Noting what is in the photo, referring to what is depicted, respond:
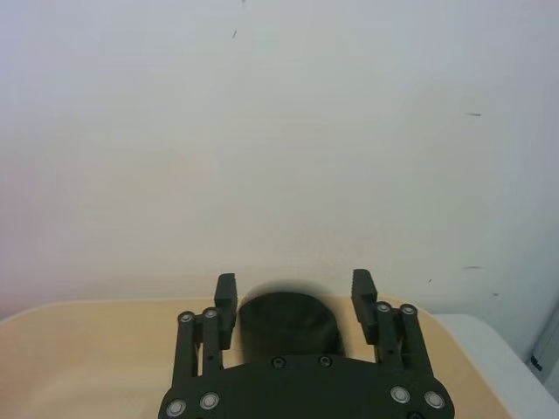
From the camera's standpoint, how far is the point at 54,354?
0.948 ft

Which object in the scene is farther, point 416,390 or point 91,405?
point 91,405

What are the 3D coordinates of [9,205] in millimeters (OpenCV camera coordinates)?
(-248, -4, 310)

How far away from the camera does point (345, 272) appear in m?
0.382

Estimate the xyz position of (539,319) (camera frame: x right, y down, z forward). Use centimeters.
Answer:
(33.5, 14.3, 44.0)

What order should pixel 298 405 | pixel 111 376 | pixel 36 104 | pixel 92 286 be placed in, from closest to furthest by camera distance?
pixel 298 405 < pixel 36 104 < pixel 111 376 < pixel 92 286

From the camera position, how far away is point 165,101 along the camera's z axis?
28.5 cm

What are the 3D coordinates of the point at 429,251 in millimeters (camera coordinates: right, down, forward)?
(162, 46, 374)

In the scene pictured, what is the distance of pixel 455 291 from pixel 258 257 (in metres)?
0.239

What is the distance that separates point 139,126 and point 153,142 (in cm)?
1.8

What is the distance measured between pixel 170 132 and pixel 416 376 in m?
0.264

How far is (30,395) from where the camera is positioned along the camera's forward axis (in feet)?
0.904

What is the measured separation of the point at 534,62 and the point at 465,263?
0.690ft

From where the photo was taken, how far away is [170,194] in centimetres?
32.3

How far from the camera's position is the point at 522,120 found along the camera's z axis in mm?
308

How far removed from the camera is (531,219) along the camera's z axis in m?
0.362

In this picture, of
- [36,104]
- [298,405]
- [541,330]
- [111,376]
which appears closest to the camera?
[298,405]

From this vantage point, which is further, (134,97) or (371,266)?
(371,266)

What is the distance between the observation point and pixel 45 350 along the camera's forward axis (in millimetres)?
284

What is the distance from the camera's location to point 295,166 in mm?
321

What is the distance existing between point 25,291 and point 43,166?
0.144 metres

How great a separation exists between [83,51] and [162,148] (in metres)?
0.093

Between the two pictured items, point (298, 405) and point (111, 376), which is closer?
point (298, 405)
